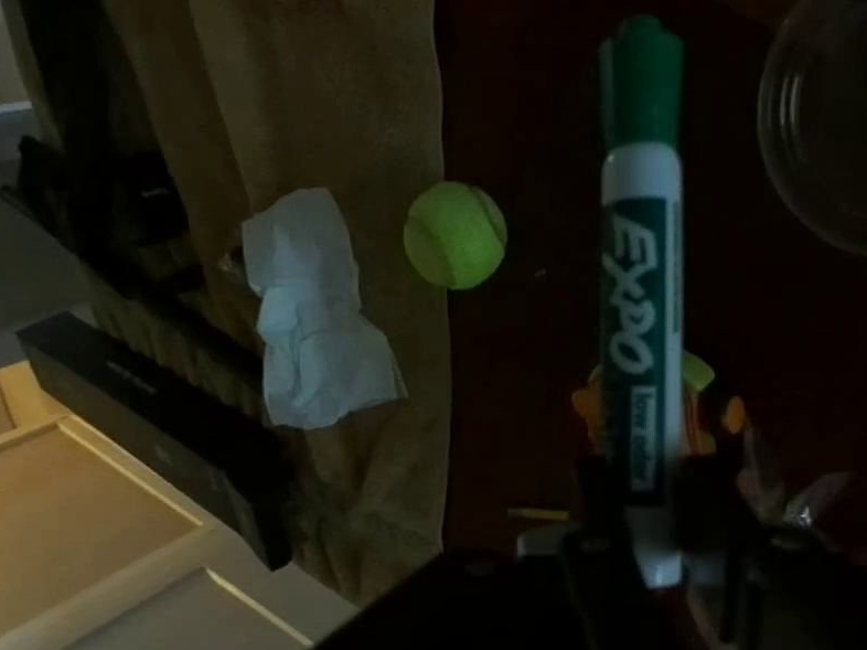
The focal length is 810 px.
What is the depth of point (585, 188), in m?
0.46
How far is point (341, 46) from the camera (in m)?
0.52
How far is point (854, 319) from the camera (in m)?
0.39
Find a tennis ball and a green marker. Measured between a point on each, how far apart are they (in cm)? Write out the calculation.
Tennis ball: at (452, 235), depth ≈ 46.4 cm
Green marker: at (639, 56), depth ≈ 16.4 cm
Offset across the image ≈ 6.3 cm
Depth offset = 46.4 - 16.4 = 30.0 cm
Straight-line distance = sqrt(offset across the image^2 + depth offset^2) = sqrt(6.3^2 + 30.0^2) = 30.7 cm
